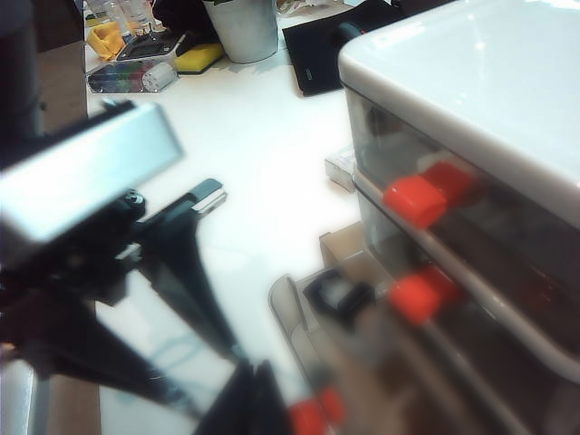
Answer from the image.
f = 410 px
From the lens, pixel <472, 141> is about 4 inches away.
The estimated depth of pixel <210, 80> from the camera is 34 inches.
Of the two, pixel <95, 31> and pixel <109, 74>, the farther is pixel <95, 31>.
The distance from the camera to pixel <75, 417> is 14 inches.
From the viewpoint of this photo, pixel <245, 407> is 3 inches away.
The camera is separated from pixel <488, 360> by 6 inches.
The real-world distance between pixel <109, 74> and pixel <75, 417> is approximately 32 inches.
